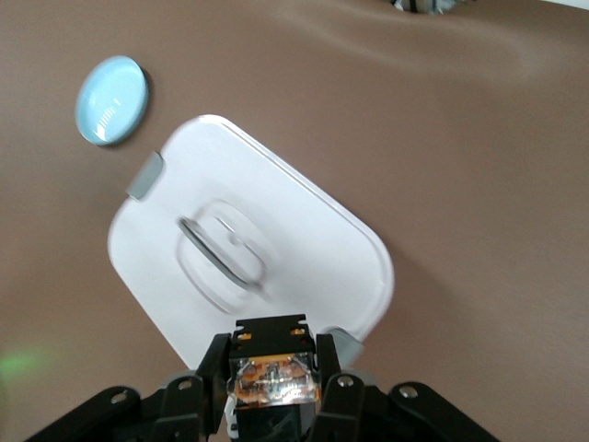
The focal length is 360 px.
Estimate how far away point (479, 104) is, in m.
0.459
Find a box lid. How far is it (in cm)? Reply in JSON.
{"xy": [314, 248], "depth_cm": 35.1}
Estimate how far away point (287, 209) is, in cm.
36.9
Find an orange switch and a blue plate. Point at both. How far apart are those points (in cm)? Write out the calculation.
Orange switch: pixel (274, 380), depth ≈ 12.8 cm
Blue plate: pixel (111, 88), depth ≈ 73.1 cm
Difference across the image ≈ 50.2 cm
Depth difference = 73.1 − 12.8 = 60.3 cm
Straight-line distance = √(difference across the image² + depth difference²) = √(50.2² + 60.3²) = 78.5 cm
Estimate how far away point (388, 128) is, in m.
0.499
